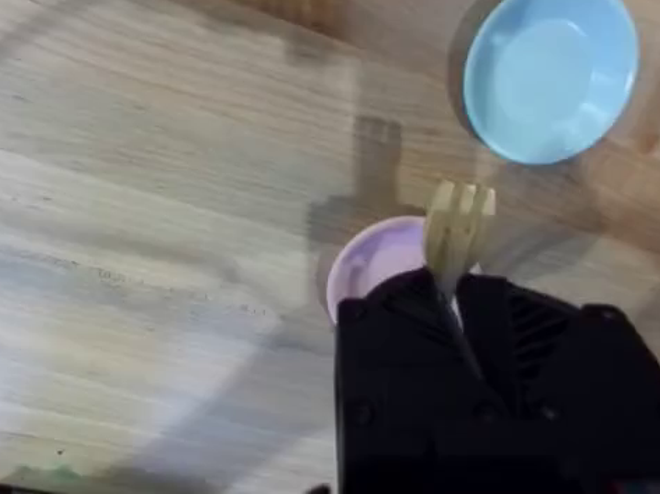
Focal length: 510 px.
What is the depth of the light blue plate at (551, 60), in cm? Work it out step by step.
True span ≈ 7.9 cm
Edges: (465, 78), (634, 78)
Span in pixels = 634 − 465 = 169 px
Depth = focal length × true span ÷ span in pixels = 510 × 7.9 ÷ 169 = 23.8 cm
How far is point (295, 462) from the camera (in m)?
0.309
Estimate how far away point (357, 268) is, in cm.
25.8
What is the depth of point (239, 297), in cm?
26.6
